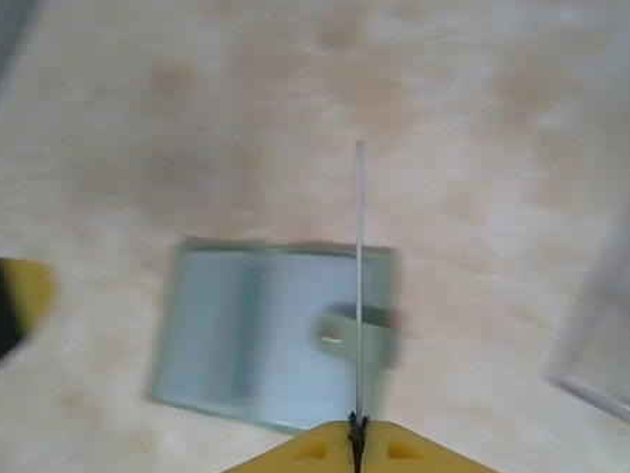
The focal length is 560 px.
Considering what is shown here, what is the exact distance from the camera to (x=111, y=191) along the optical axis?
0.441 metres

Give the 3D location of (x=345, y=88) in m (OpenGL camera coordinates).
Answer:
(0.019, 0.092, -0.349)

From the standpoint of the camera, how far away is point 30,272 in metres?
0.247

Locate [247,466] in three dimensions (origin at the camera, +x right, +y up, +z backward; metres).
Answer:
(-0.009, -0.031, -0.076)

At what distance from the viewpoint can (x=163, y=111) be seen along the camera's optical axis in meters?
0.431

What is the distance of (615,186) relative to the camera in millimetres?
254

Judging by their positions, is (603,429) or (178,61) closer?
(603,429)

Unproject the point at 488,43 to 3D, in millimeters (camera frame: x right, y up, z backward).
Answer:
(97, 108, -305)

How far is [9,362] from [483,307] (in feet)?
1.237

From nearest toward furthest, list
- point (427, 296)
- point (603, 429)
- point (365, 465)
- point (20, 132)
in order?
point (365, 465)
point (603, 429)
point (427, 296)
point (20, 132)

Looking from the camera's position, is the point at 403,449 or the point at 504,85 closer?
the point at 403,449

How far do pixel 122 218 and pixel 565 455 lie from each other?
335mm

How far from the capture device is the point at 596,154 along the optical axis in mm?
262

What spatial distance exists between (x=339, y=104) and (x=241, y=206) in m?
0.091

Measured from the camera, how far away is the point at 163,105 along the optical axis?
433mm

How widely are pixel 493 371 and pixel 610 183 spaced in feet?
0.348

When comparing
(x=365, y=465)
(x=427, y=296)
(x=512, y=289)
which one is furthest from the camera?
(x=427, y=296)

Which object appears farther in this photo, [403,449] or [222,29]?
[222,29]

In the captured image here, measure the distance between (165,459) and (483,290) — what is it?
8.83 inches

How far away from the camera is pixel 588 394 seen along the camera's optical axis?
0.240 m

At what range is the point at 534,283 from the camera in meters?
0.264

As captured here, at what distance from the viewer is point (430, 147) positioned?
309 millimetres

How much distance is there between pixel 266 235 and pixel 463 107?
14.2 centimetres
